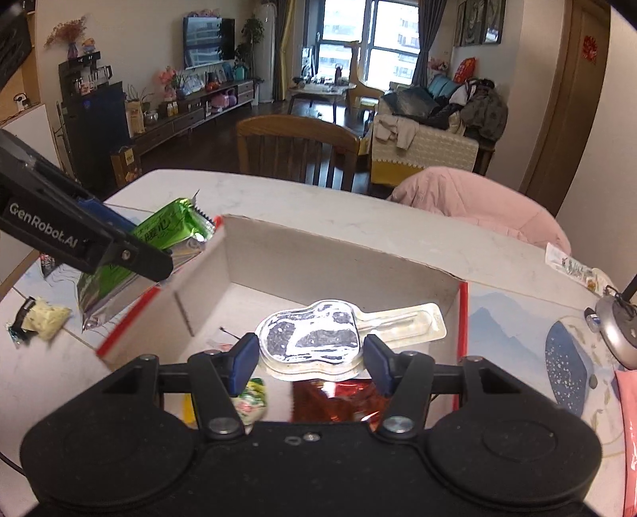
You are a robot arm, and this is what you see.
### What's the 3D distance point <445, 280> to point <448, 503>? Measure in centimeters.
26.9 centimetres.

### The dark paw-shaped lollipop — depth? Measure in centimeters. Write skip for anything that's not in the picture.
14.2 centimetres.

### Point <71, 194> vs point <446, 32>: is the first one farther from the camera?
No.

